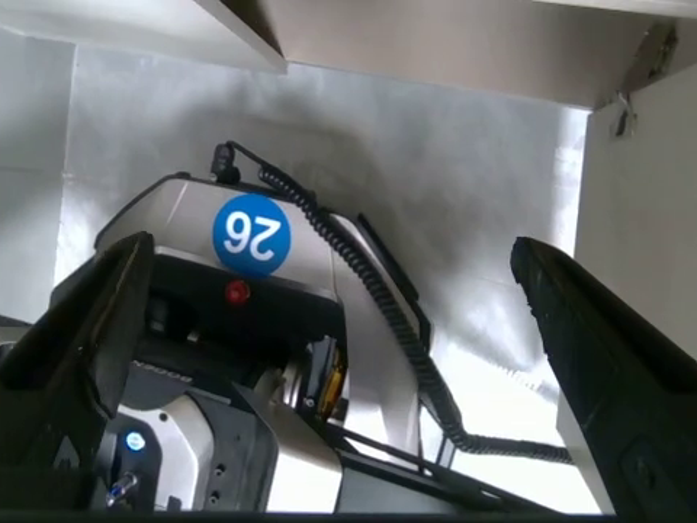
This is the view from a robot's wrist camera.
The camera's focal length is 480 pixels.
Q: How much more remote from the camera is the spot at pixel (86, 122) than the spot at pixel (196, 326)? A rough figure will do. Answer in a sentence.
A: Taking the spot at pixel (196, 326) as the reference, the spot at pixel (86, 122) is farther away by 9 inches.
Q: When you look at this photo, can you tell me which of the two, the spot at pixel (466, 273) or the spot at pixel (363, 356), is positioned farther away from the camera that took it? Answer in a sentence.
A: Checking the spot at pixel (466, 273) against the spot at pixel (363, 356), the farther from the camera turns out to be the spot at pixel (466, 273).
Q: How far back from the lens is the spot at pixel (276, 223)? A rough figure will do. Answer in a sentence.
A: The spot at pixel (276, 223) has a depth from the camera of 22 inches.
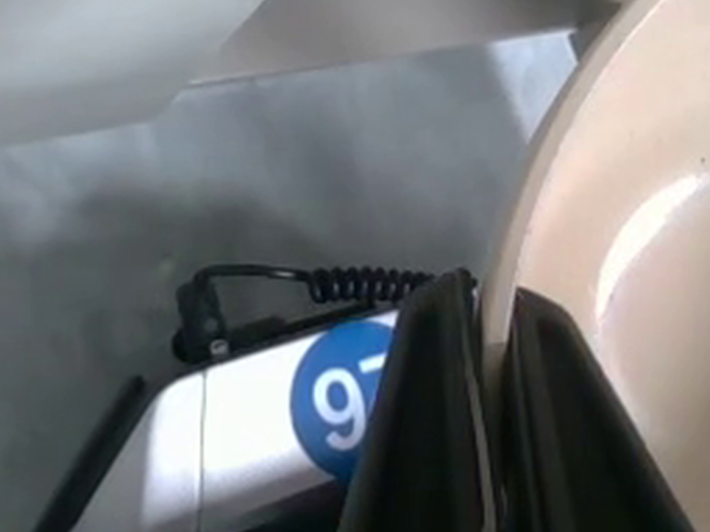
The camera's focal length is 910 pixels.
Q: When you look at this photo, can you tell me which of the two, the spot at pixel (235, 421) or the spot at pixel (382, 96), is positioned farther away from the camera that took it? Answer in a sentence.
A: Checking the spot at pixel (235, 421) against the spot at pixel (382, 96), the farther from the camera turns out to be the spot at pixel (382, 96).
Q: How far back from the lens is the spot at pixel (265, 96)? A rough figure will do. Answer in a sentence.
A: The spot at pixel (265, 96) has a depth from the camera of 32 inches.
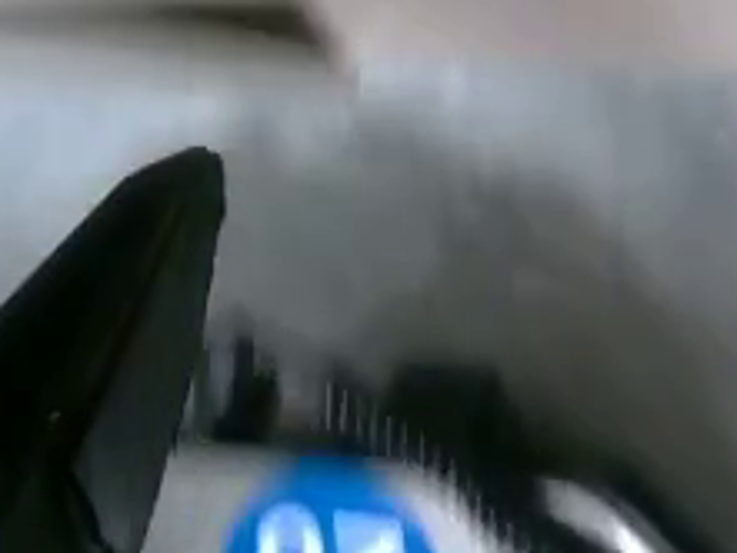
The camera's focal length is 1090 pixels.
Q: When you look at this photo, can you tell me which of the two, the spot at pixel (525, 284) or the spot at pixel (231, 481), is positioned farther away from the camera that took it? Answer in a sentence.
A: Checking the spot at pixel (525, 284) against the spot at pixel (231, 481), the farther from the camera turns out to be the spot at pixel (525, 284).
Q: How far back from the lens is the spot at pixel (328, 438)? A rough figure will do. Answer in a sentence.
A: The spot at pixel (328, 438) has a depth from the camera of 19 inches.
